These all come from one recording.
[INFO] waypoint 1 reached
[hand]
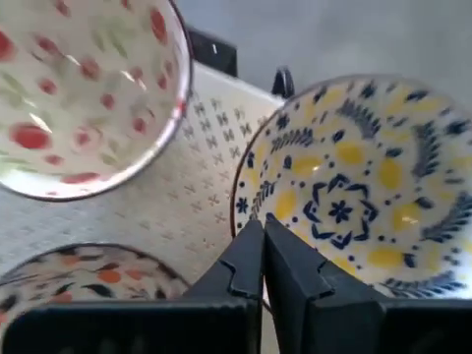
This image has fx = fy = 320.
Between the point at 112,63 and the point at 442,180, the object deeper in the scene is the point at 112,63.
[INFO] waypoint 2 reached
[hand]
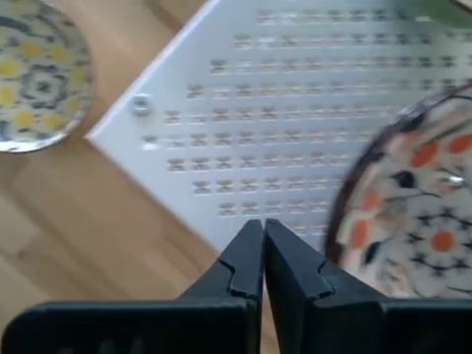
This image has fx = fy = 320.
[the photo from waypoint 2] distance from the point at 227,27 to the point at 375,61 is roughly 3 inches
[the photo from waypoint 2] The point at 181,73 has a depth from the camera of 6 inches.
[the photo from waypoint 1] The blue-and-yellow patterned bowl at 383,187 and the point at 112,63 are 7 inches apart.
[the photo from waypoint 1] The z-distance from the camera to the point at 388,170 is 7 inches.
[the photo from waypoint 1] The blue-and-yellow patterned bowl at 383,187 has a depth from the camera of 7 inches.
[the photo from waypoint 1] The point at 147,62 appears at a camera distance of 7 inches.
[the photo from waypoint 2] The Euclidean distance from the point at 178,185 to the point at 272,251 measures 3 inches.
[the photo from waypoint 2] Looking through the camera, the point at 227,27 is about 6 inches away.
